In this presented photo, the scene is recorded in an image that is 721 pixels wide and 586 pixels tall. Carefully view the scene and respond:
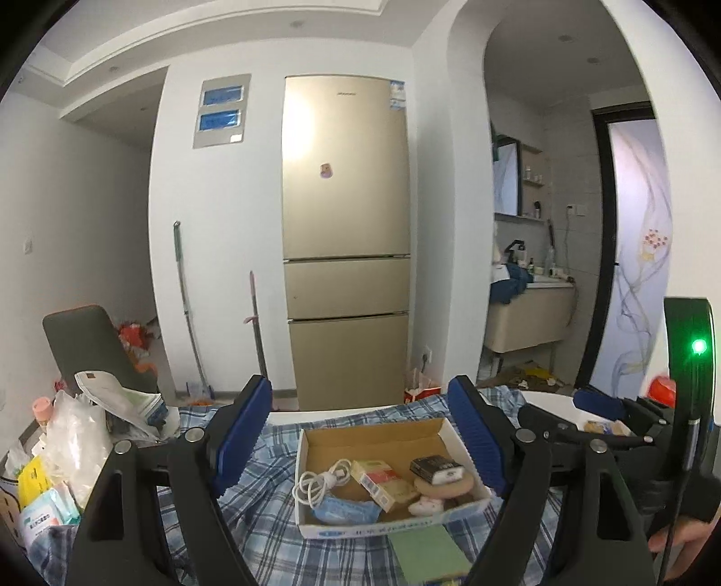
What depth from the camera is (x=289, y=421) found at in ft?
1.579

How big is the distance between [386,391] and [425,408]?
31.55 inches

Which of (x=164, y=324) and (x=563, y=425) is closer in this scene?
(x=563, y=425)

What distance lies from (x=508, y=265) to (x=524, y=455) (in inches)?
61.72

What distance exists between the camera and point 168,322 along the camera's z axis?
1.481 m

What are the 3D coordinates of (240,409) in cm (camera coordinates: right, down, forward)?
(-4.5, 4.0, 9.3)

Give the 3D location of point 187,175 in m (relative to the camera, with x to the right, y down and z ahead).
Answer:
(-1.031, -0.767, 1.288)

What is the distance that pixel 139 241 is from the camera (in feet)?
8.409

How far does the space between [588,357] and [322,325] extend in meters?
1.925

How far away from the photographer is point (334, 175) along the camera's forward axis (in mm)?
1003

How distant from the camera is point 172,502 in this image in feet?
0.743

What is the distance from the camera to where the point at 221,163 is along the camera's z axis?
1.316 m

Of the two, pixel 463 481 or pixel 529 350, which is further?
pixel 529 350

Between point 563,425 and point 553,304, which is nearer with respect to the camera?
point 563,425

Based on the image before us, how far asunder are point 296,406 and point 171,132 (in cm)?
193.0

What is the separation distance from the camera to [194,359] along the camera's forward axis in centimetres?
157.2

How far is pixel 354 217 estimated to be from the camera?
106.3cm

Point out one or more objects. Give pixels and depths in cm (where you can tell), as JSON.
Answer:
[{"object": "blue face mask", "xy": [345, 509], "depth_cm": 26.4}, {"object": "black-and-white pack", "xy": [435, 469], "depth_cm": 29.9}, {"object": "fridge", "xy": [347, 243], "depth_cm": 108.5}, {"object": "white cable", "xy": [321, 482]}, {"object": "open cardboard box", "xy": [377, 433], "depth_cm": 41.6}, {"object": "small pink plush", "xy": [423, 505], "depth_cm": 27.1}]
